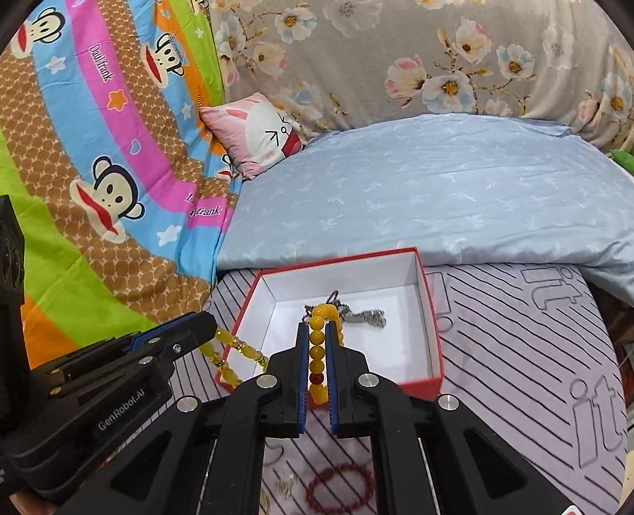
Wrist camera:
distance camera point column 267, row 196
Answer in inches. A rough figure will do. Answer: 27 in
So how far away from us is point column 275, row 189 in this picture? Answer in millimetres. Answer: 723 mm
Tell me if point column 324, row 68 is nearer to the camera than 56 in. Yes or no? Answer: Yes
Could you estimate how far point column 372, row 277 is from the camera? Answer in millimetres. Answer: 349 mm
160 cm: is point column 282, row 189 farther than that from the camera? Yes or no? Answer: No
